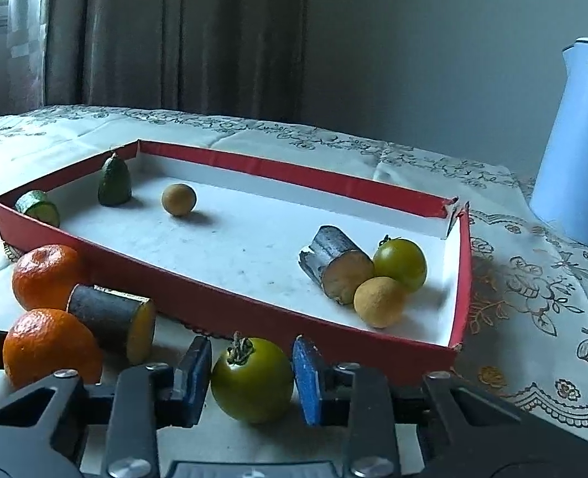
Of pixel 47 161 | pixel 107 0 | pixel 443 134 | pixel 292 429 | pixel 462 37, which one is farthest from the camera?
pixel 443 134

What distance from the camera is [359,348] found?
176 millimetres

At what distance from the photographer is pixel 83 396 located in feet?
0.260

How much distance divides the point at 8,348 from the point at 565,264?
0.424 meters

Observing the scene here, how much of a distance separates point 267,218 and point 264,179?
5.1 centimetres

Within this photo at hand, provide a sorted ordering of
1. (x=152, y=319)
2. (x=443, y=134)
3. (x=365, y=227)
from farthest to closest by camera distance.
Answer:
1. (x=443, y=134)
2. (x=365, y=227)
3. (x=152, y=319)

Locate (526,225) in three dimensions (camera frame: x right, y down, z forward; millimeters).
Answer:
(254, -16, 401)

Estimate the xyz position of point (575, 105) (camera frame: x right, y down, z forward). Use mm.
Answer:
(332, -154, 383)

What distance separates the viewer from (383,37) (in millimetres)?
1144

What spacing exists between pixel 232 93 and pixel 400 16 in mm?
579

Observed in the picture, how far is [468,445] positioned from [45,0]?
99.3cm

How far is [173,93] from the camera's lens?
1.009 m

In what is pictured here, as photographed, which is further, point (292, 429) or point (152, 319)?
point (152, 319)

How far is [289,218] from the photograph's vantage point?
1.111 ft

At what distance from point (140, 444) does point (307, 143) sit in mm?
546

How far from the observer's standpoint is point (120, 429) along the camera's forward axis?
0.064 meters

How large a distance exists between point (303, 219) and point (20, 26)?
35.11 inches

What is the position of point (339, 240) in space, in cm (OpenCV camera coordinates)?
(2.7, 0.1, 24.3)

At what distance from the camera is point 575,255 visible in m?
0.358

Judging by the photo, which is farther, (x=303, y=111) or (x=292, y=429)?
(x=303, y=111)

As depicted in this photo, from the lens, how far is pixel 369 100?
124.0 centimetres

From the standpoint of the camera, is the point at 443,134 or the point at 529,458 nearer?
the point at 529,458

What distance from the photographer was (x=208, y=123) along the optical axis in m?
0.632
